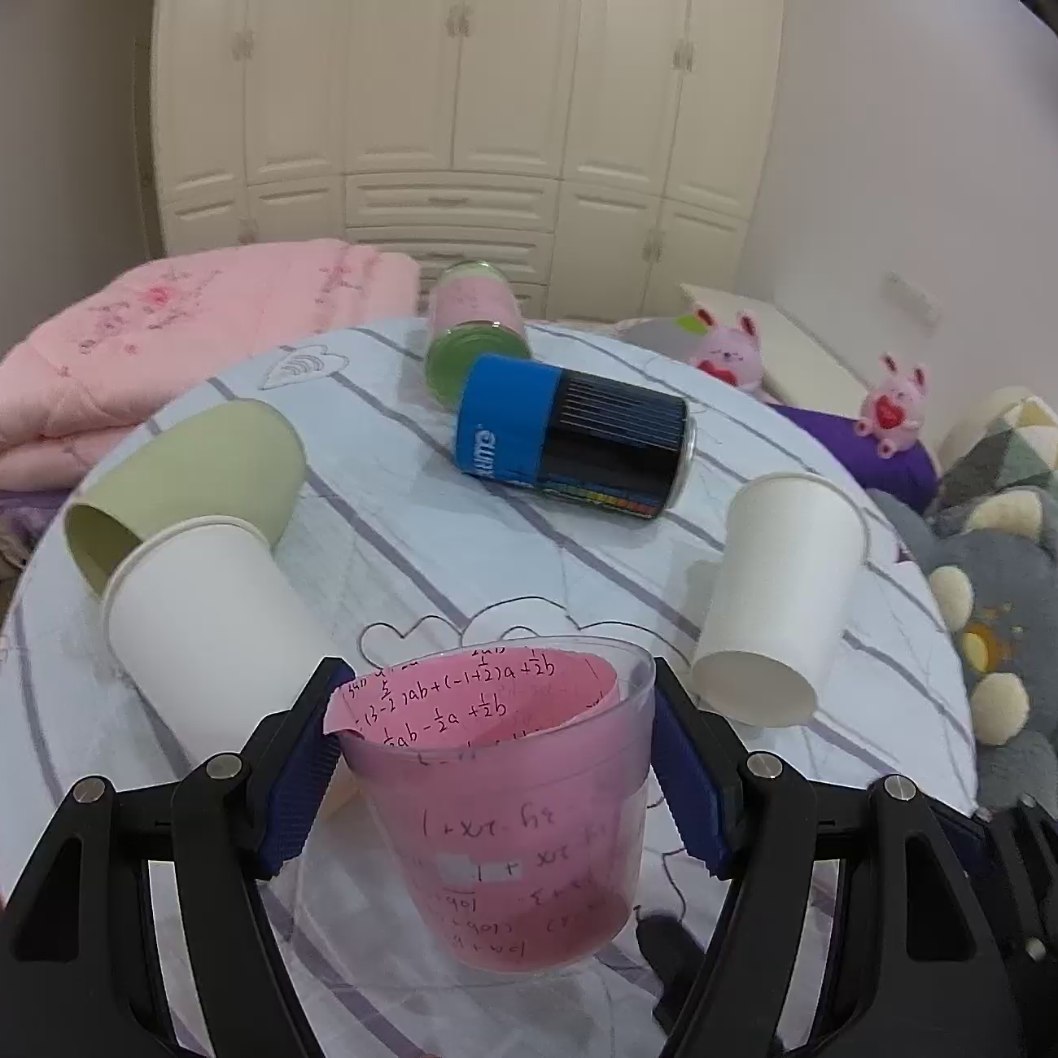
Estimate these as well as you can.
1. Distance of the green-lidded jar from the lens in centimetres? Round it. Return JSON.
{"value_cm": 27}
2. The blue-and-black can — how wide is it in reality in centimetres? Round it. Return JSON.
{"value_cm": 6}
3. Which lies at a shorter distance from the camera: the pink quilt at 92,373 or the green cup at 237,461? Return JSON.
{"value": "green cup"}
4. Can you estimate how long the blue-and-black can is in centimetres? Round it. Return JSON.
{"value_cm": 11}
